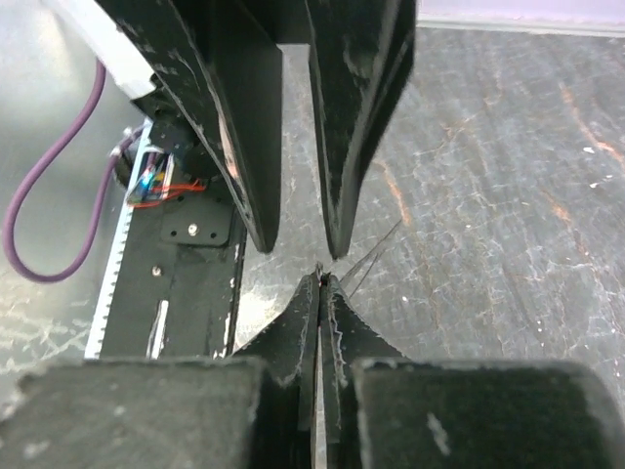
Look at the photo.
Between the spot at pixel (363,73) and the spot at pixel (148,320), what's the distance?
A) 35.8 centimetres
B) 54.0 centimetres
A
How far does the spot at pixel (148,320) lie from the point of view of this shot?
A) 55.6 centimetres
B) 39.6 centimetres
B
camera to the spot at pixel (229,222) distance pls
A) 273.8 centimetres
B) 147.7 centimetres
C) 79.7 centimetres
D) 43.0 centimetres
D
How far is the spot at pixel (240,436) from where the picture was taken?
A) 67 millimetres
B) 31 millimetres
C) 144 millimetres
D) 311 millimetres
B
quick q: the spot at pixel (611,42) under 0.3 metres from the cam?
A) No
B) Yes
A
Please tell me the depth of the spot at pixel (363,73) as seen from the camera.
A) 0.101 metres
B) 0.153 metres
A
